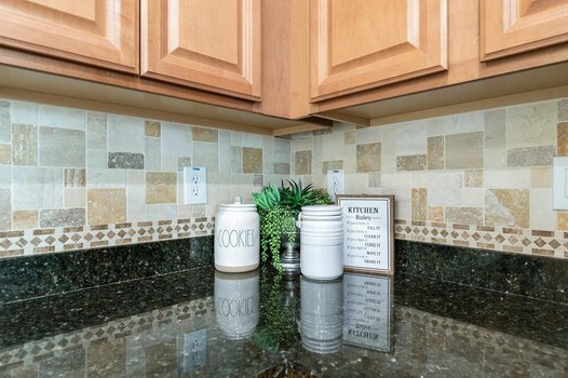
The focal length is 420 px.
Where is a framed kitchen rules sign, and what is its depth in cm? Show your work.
Pixel: (368, 233)
Edge pixels: (364, 196), (372, 272)
Apparent span = √((372 - 364)² + (272 - 196)²) = 76 px
Actual span ≈ 22.3 cm
Depth = focal length · actual span / apparent span = 420 · 22.3 / 76 = 123.2 cm
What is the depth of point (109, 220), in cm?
108.9
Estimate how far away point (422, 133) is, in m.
1.163
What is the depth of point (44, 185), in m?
0.999
